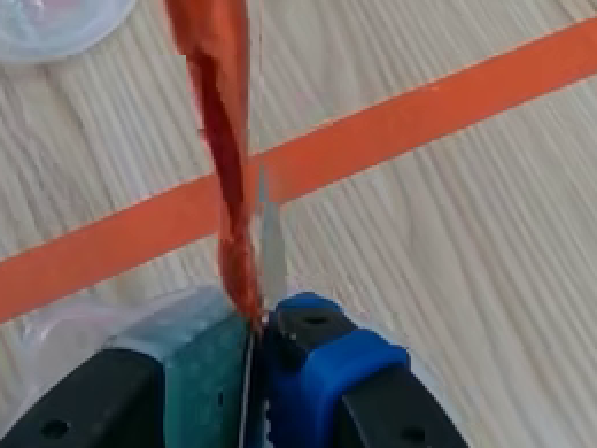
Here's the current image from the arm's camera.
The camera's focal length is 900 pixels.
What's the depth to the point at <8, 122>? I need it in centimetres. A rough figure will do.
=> 31
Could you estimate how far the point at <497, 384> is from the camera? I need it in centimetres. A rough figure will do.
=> 25
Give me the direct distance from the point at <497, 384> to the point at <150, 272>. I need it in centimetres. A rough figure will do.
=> 11
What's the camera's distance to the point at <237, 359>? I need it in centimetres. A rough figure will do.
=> 12
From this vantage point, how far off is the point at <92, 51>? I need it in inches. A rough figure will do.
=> 12
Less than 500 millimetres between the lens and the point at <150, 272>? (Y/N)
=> Y
